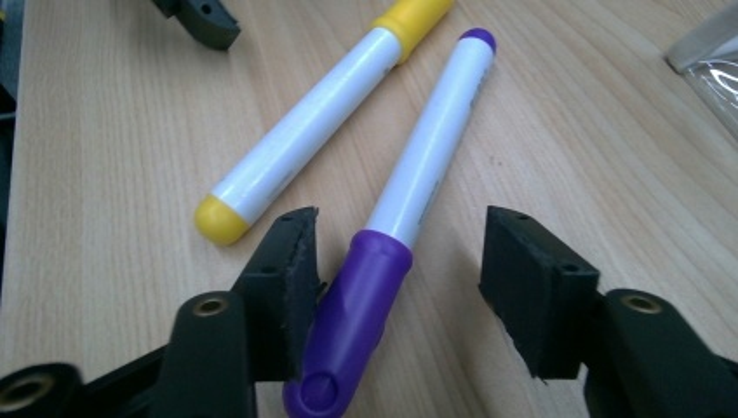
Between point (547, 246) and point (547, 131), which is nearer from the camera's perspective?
point (547, 246)

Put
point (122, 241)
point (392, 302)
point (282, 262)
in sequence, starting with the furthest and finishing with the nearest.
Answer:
point (122, 241)
point (392, 302)
point (282, 262)

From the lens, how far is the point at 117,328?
10.2 cm

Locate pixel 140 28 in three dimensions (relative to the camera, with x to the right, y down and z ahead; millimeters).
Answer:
(-93, -74, 153)

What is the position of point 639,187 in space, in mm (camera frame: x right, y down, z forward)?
(88, -8, 121)

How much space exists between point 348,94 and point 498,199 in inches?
2.29

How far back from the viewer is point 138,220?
0.12 metres

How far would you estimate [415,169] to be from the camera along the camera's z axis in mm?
108

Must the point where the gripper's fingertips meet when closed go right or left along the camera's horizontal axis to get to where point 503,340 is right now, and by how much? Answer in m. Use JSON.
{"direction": "right", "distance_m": 0.028}

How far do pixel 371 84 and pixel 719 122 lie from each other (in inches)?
4.84

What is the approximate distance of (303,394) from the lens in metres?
0.07

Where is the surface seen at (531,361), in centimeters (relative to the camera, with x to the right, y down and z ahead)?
(3.1, 2.9, 7.2)

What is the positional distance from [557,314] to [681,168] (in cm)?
9.8

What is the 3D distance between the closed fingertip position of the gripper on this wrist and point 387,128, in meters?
0.04

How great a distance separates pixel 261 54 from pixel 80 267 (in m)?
0.10

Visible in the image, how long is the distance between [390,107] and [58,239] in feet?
0.37

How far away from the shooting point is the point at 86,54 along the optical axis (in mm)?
147

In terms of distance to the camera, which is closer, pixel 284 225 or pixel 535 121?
pixel 284 225

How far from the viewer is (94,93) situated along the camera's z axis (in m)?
0.14

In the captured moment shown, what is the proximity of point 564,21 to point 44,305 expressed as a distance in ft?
0.68

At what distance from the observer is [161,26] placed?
154 mm

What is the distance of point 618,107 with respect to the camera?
0.14 metres

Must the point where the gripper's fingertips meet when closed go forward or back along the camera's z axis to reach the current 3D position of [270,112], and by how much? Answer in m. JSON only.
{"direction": "forward", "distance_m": 0.022}

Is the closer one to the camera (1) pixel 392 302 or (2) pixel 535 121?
(1) pixel 392 302

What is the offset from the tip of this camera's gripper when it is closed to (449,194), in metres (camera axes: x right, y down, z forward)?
(0.017, -0.013, 0.008)

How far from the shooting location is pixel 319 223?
0.379ft

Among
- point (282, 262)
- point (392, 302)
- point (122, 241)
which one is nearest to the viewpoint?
point (282, 262)
